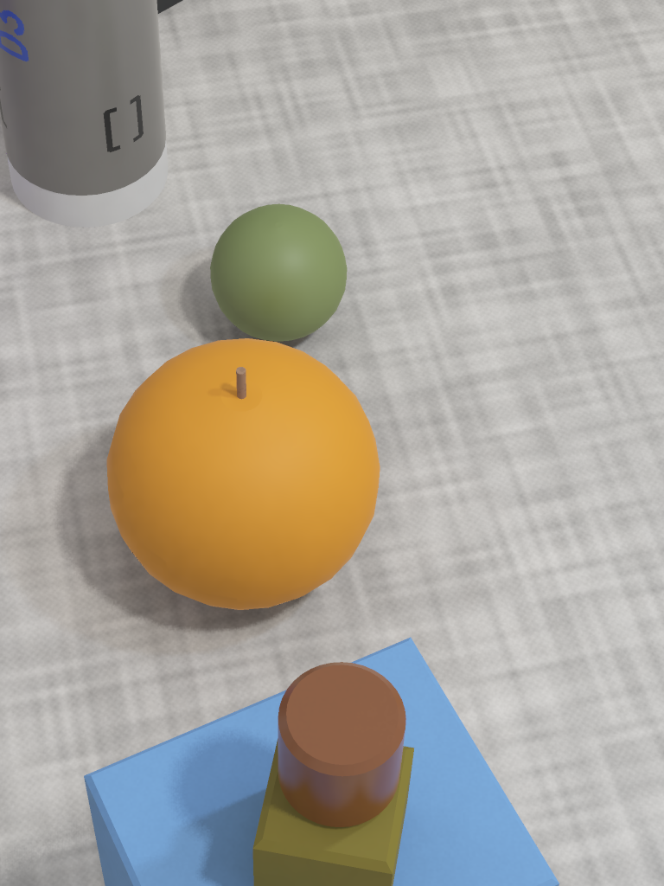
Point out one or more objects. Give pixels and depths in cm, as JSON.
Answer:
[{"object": "cylinder", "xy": [341, 743], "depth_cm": 28.4}]

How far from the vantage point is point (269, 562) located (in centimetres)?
45.9

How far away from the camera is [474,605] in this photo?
1.654 ft

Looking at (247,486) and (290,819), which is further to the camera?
(247,486)

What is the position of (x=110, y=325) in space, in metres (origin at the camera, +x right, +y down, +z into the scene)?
(-0.071, -0.038, 0.565)

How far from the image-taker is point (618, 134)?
625mm

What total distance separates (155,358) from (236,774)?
0.247m

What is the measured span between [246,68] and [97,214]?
0.094 metres

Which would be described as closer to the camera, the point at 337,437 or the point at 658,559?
the point at 337,437

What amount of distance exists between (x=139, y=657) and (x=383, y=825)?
0.203 metres

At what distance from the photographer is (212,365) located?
18.43 inches

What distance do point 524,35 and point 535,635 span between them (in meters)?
0.260

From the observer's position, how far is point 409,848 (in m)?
0.322

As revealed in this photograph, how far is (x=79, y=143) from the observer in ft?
1.838

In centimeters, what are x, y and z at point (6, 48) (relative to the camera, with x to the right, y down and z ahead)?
(-10.0, -12.0, 53.8)

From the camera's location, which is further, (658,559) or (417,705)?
(658,559)

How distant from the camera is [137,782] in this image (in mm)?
328

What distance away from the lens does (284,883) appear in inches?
12.05
